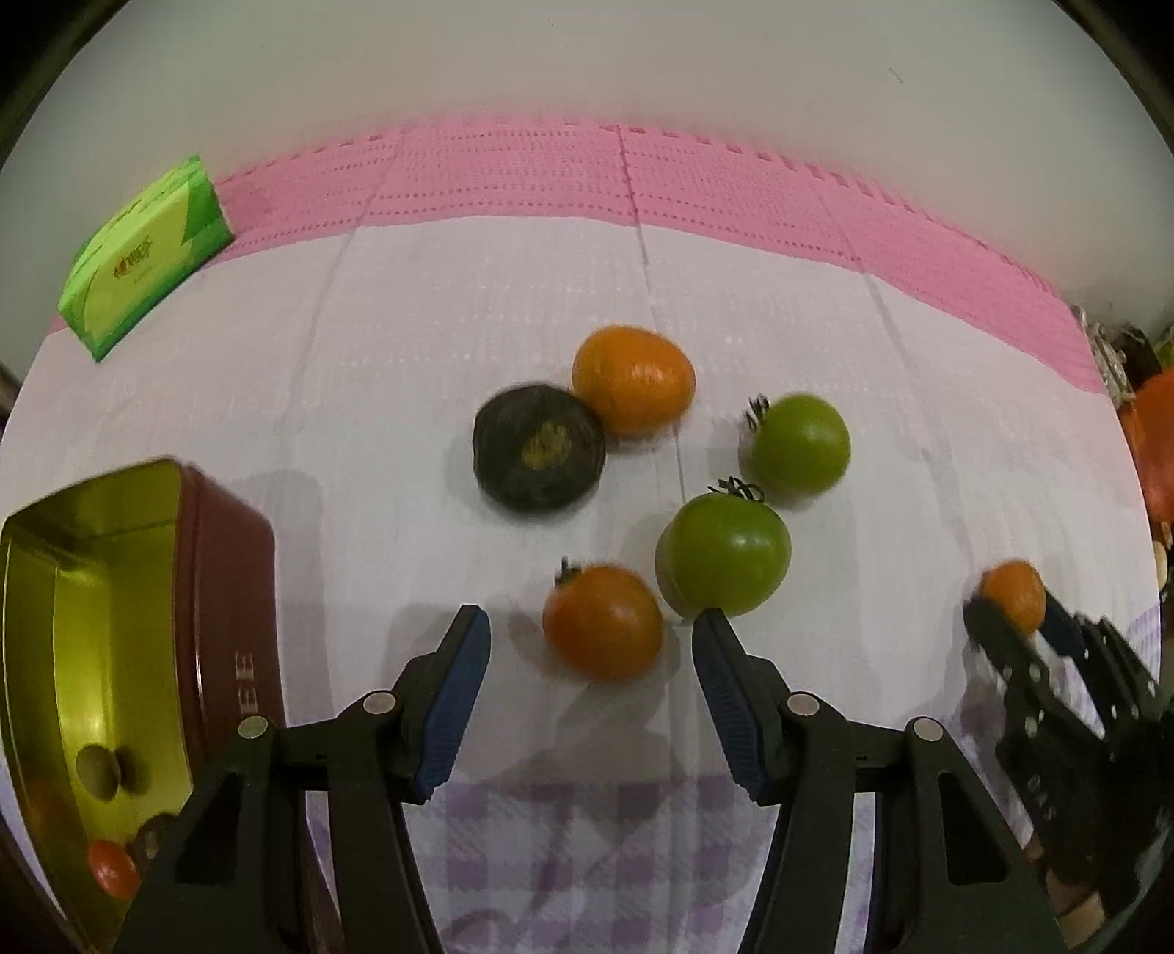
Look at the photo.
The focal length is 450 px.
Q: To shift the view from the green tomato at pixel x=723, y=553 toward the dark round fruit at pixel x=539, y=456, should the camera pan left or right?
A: Left.
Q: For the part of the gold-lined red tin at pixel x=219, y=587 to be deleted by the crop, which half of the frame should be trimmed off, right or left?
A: Left.
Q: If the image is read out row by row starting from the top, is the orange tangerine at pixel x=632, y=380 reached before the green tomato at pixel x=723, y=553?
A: Yes.
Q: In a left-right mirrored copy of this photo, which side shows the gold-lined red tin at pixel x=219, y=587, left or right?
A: Right.
